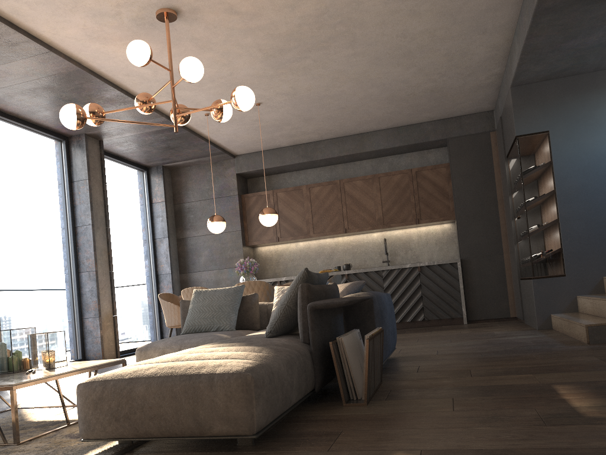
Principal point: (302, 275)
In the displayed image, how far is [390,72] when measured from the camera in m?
5.95

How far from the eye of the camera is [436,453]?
1891mm

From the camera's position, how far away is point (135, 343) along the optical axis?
793cm

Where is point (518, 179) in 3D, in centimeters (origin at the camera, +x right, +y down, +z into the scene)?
(252, -112, 610)

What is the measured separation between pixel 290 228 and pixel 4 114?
14.0ft

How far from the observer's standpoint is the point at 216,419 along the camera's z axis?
210cm

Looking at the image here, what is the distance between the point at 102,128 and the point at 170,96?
1.27m

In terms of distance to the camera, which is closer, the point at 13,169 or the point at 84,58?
the point at 84,58

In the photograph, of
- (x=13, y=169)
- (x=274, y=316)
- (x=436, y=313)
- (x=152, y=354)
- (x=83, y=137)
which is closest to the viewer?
(x=274, y=316)

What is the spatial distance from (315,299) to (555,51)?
3891 millimetres

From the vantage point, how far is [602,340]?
4295mm

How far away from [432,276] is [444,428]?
570 cm

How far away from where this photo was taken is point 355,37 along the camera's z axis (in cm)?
505

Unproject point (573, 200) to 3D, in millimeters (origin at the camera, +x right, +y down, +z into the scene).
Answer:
(2972, -821, 5736)

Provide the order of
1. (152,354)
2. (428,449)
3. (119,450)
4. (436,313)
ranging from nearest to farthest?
(428,449) → (119,450) → (152,354) → (436,313)

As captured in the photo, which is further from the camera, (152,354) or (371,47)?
(371,47)

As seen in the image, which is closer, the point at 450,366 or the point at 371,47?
the point at 450,366

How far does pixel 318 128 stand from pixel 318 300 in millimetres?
5123

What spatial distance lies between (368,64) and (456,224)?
2.99 meters

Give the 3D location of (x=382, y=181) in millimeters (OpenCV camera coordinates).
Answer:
(1242, -1463, 8152)

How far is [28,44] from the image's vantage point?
4526mm

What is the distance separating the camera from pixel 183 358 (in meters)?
2.46

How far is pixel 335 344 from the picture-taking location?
2922 mm
